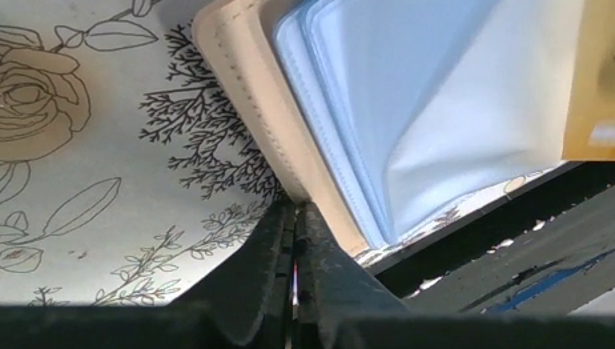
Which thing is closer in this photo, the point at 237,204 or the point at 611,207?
the point at 237,204

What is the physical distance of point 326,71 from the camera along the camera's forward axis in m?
0.11

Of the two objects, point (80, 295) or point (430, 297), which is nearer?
point (80, 295)

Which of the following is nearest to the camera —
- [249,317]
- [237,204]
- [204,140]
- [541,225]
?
[249,317]

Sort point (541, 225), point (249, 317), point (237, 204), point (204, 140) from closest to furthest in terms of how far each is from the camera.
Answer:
point (249, 317)
point (204, 140)
point (237, 204)
point (541, 225)

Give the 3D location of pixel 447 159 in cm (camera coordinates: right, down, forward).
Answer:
(3.5, -0.4, 14.5)

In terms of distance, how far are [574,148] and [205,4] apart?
0.355ft

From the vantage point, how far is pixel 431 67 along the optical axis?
4.73 inches

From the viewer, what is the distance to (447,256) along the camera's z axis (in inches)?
8.68

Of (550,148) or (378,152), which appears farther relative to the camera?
(550,148)

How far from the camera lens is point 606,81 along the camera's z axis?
5.35 inches

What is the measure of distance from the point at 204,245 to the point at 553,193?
0.474ft

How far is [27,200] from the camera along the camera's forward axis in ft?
0.37

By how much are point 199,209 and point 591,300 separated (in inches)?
10.42

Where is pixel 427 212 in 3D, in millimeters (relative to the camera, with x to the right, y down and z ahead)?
(33, 10, 160)

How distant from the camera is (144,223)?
13.3 centimetres

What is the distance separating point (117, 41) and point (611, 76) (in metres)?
0.11

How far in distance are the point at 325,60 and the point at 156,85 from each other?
3.2cm

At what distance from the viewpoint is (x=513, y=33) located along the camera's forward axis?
0.12 m

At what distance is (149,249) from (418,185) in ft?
0.23

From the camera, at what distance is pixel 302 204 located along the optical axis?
0.14m

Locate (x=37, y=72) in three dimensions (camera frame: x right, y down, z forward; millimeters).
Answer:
(-46, -17, 95)

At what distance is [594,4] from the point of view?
0.401 ft
